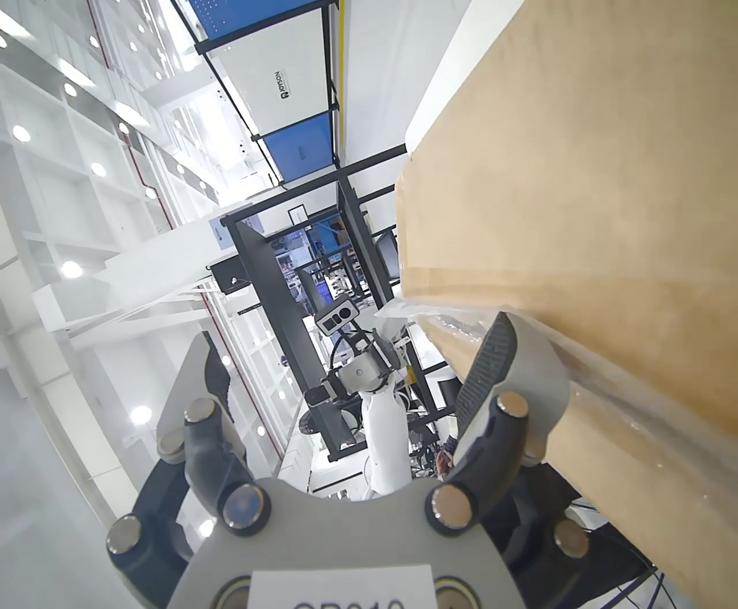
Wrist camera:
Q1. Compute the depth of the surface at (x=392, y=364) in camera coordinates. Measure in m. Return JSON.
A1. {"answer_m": 0.394}

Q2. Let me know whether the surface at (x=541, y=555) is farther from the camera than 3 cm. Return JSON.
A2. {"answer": true}

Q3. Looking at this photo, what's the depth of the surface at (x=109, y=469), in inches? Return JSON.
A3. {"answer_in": 118.6}

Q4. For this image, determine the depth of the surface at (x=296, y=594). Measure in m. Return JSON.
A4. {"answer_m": 0.049}

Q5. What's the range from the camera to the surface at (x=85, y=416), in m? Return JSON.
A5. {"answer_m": 2.940}

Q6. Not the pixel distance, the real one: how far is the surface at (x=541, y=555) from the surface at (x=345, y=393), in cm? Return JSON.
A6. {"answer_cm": 33.4}

